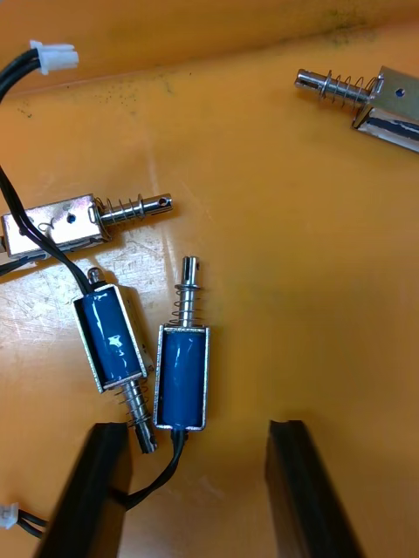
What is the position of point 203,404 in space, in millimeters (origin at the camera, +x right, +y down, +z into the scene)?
(1, 40, 103)

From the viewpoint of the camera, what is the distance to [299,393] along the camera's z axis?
0.365 feet

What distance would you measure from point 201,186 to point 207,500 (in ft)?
0.340

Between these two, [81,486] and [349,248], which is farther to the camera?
[349,248]

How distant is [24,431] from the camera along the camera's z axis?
11.3 cm

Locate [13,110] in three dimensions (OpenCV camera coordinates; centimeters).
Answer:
(-6.8, -5.8, 12.3)

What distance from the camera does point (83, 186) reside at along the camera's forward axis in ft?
0.394

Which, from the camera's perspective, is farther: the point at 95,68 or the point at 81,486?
the point at 95,68

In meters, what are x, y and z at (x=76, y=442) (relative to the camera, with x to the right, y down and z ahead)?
(-0.041, 0.057, 0.112)

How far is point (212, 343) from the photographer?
0.114 metres

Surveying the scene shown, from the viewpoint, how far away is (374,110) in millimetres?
105

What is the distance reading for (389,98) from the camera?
103mm

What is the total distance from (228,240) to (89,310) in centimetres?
5.0

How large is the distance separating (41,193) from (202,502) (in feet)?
0.385

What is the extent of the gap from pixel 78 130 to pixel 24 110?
0.022 m

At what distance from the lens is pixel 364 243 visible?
0.377ft

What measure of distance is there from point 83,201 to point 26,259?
0.091 ft

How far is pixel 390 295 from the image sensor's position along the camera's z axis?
11.3 cm

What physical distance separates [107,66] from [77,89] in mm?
14

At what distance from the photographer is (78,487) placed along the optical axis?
7.7 centimetres

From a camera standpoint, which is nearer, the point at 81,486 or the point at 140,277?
the point at 81,486
